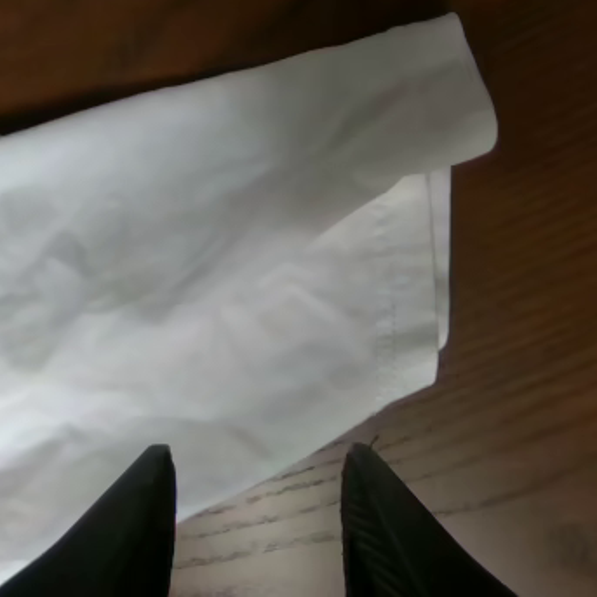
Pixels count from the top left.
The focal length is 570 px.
lateral offset of the white cloth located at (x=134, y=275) from the gripper fingers? A rough figure will do.
5 cm left, roughly.
What depth does the camera see the white cloth at? A rough figure will do.
It's about 21 cm away.
